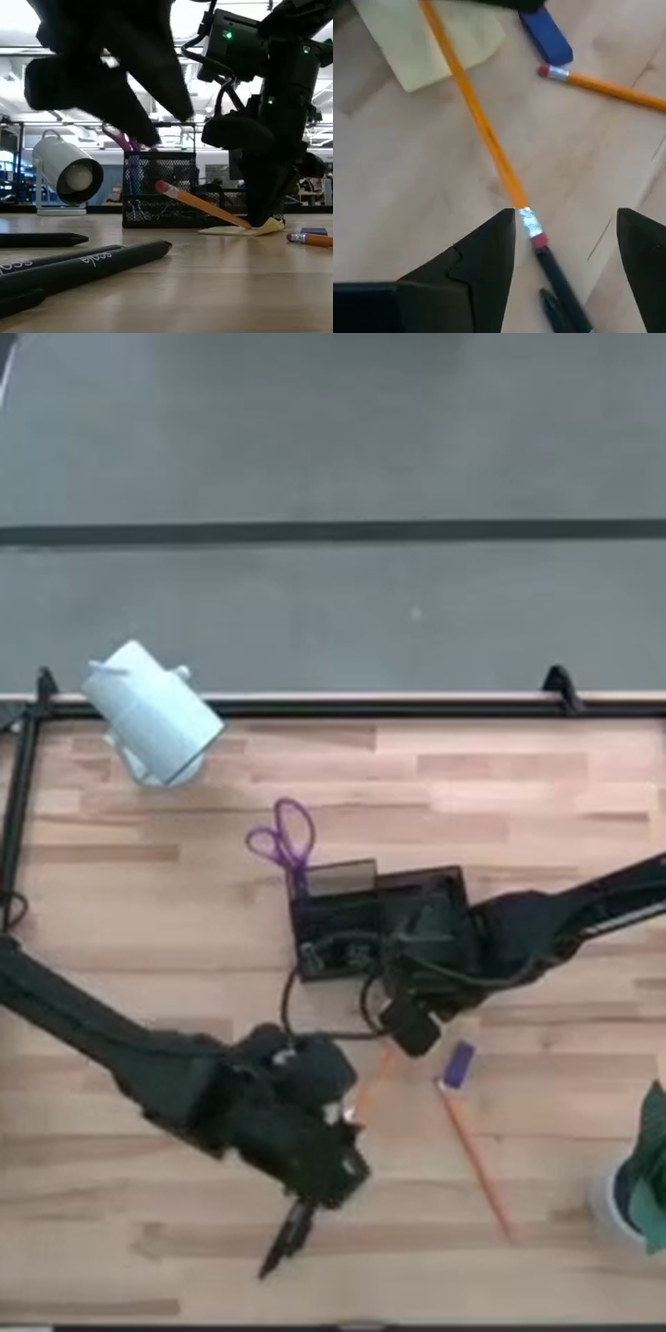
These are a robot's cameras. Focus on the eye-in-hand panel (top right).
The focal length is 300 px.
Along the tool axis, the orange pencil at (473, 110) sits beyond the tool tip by 96 millimeters.
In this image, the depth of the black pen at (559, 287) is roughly 173 millimeters.
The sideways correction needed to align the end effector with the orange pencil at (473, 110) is 53 millimeters to the left.
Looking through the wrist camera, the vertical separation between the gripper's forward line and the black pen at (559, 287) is 68 millimeters down.
